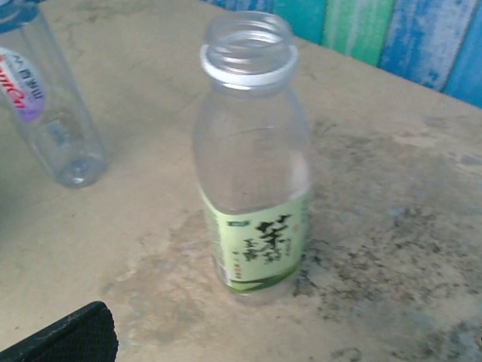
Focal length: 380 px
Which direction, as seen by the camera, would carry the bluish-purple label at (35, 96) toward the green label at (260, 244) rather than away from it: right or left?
right

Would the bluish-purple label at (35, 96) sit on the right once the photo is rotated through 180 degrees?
yes

